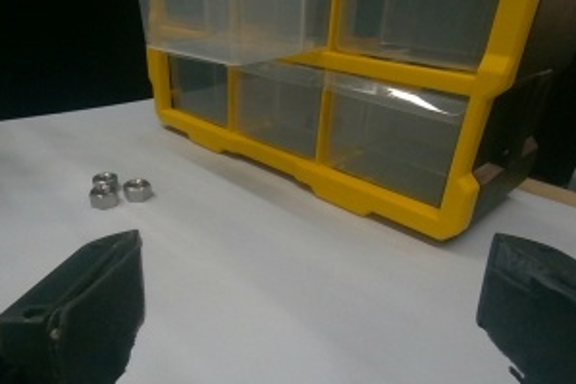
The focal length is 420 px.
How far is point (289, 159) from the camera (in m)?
0.388
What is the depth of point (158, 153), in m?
0.456
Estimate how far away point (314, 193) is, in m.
0.374
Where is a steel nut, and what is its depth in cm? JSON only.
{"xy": [137, 188], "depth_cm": 35.7}
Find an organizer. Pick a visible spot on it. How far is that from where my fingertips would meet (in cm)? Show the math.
Where the fingertips would meet: pixel (302, 255), depth: about 11.2 cm
Organizer: pixel (390, 116), depth: about 30.9 cm
Ahead = object depth - fingertip depth = 30.9 - 11.2 = 19.7 cm
Right of the fingertips: about 8.1 cm
Down from the fingertips: about -9.1 cm
Straight-line distance = sqrt(ahead^2 + right^2 + down^2) = sqrt(19.7^2 + 8.1^2 + (-9.1)^2) = 23.2 cm
